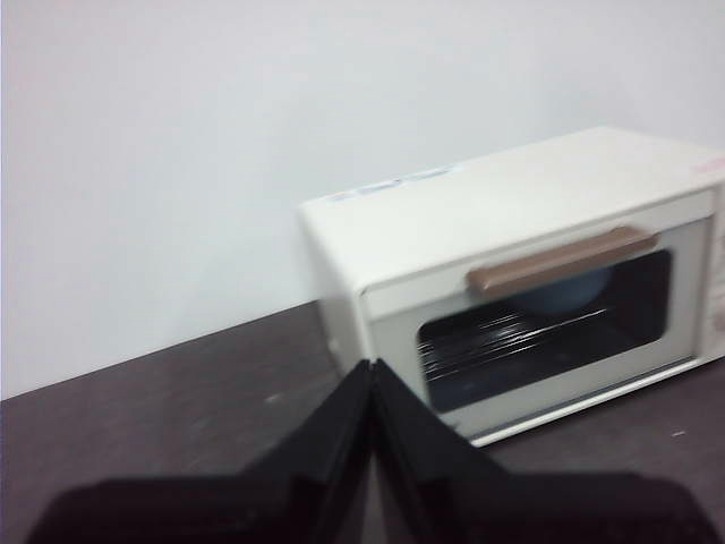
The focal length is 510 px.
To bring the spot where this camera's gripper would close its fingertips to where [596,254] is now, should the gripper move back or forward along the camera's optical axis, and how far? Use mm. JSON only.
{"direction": "forward", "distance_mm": 235}

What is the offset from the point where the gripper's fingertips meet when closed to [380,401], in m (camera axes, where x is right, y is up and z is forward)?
(0.001, 0.003, -0.017)

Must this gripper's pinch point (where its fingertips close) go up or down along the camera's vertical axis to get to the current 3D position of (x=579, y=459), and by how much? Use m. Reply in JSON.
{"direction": "down", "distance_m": 0.129}

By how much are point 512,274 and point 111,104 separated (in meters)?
0.493

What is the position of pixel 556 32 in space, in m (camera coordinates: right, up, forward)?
(0.246, 0.320, 0.686)

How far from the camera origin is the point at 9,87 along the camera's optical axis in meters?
0.551

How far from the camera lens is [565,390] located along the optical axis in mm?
443

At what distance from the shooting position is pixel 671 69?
76.8cm

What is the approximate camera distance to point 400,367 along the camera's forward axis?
378 mm

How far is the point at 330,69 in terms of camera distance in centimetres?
63.1

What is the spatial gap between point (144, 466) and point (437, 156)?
1.702ft

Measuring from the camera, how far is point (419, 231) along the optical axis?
1.358ft

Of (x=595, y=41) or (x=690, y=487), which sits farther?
(x=595, y=41)

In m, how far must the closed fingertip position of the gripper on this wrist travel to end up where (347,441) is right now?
0.034

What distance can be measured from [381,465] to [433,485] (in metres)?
0.048

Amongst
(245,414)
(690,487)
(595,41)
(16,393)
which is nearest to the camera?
(690,487)

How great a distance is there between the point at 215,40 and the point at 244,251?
0.256 metres

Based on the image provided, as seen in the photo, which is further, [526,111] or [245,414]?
[526,111]

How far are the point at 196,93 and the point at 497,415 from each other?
483 millimetres

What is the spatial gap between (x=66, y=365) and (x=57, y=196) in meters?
0.221

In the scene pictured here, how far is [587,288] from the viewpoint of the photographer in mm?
409

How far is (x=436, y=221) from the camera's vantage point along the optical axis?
42.8 centimetres

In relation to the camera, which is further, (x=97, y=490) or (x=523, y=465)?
(x=523, y=465)

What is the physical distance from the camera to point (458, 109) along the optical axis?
2.280 feet

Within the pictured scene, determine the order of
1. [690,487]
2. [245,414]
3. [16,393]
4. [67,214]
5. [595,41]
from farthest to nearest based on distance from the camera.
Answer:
1. [595,41]
2. [16,393]
3. [67,214]
4. [245,414]
5. [690,487]

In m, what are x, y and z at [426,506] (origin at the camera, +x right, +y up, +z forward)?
(0.007, -0.030, 0.066)

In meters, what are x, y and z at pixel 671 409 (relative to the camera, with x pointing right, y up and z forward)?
(0.273, -0.124, 0.470)
